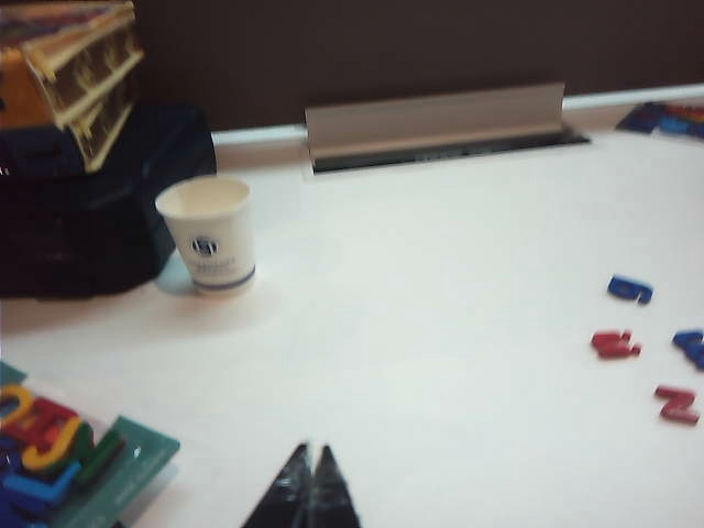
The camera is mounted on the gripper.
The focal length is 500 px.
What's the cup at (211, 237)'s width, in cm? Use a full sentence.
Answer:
The width of the cup at (211, 237) is 6.0 cm.
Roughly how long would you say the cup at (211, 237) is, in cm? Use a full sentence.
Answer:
In real life, the cup at (211, 237) is about 9.8 cm long.
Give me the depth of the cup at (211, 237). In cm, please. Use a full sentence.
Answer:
Seen from the camera, the cup at (211, 237) lies at a depth of 38.5 cm.
